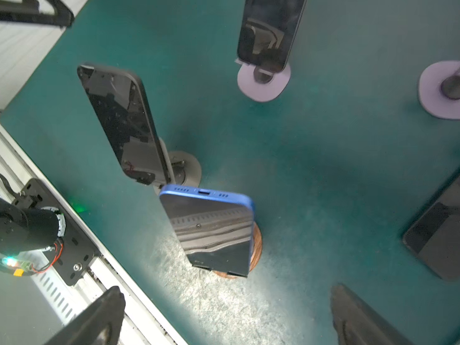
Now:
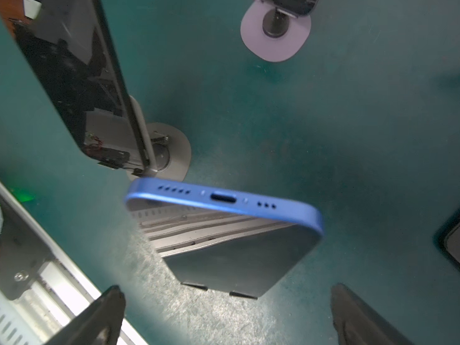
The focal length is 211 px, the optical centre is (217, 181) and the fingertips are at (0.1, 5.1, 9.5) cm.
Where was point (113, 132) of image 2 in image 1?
[143, 156]
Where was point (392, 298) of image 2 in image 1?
[363, 286]
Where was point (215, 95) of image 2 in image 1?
[218, 128]
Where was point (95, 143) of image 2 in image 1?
[128, 167]
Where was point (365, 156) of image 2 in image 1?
[337, 170]
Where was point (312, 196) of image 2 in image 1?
[296, 203]
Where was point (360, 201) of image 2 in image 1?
[334, 206]
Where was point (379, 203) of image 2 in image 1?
[350, 207]
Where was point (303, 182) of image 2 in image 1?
[288, 192]
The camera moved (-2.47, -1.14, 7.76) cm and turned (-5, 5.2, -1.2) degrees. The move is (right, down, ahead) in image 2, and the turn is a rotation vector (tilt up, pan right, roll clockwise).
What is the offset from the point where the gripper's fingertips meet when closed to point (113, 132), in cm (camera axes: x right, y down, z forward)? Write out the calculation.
Same point in image 1: (143, 156)
Lens distortion: small
With the camera's turn undone = (143, 156) rotated by (5, -5.2, 1.2) degrees = (120, 134)
Shift in x = 120 - 113 = 7 px, too small to triangulate
Estimated depth: about 16.3 cm
Right of the camera: about -8.1 cm
Down from the camera: about -3.6 cm
From the fingertips = (right, down, depth) - fingertips = (-8.1, -3.6, 16.3) - (0.1, 5.1, 9.5) = (-8.2, -8.7, 6.8) cm
Would the fingertips close on that exact spot? no
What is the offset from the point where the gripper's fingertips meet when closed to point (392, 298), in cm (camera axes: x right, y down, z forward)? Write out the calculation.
Same point in image 1: (363, 286)
Lens distortion: small
With the camera's turn undone = (363, 286) rotated by (5, -5.2, 1.2) degrees = (330, 262)
Shift in x = 330 - 392 = -62 px
Pixels from centre = 330 - 217 = 113 px
Depth = (focal length * move right - pixels from centre * move ahead) / shift = (211 * (-2.47) - 113 * 7.76) / (-62) = (-521.17 - 876.88) / (-62) = -1398.05 / (-62) = 22.5 cm
Right of the camera: about 18.6 cm
Down from the camera: about 11.7 cm
From the fingertips = (right, down, depth) - fingertips = (18.6, 11.7, 22.5) - (0.1, 5.1, 9.5) = (18.5, 6.6, 13.0) cm
Would the fingertips close on that exact spot? no
